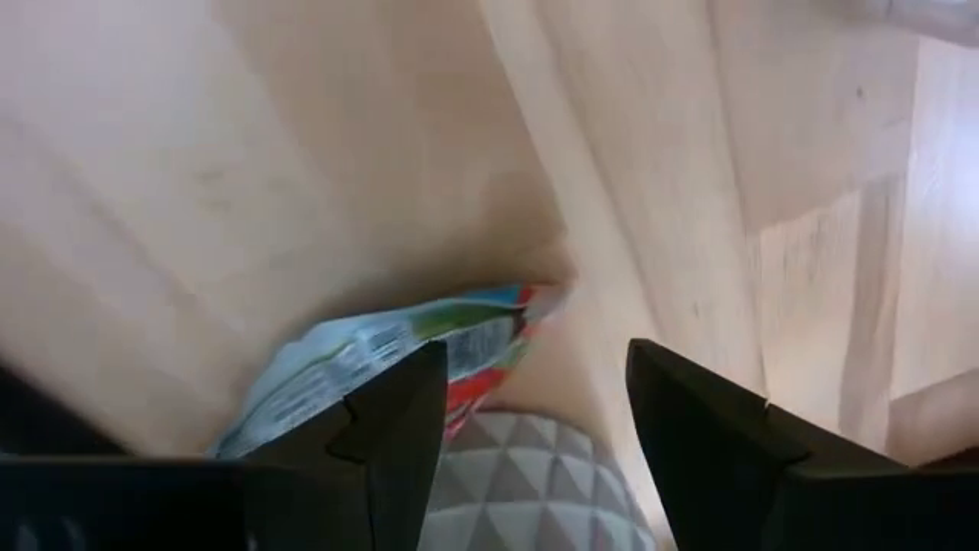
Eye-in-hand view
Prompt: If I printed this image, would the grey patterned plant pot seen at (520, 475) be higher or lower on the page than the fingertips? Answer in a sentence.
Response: In the image, the grey patterned plant pot seen at (520, 475) appears lower than the fingertips.

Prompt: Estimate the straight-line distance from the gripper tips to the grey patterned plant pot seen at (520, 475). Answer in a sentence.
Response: The grey patterned plant pot seen at (520, 475) lies roughly 1.6 in from the fingertips.

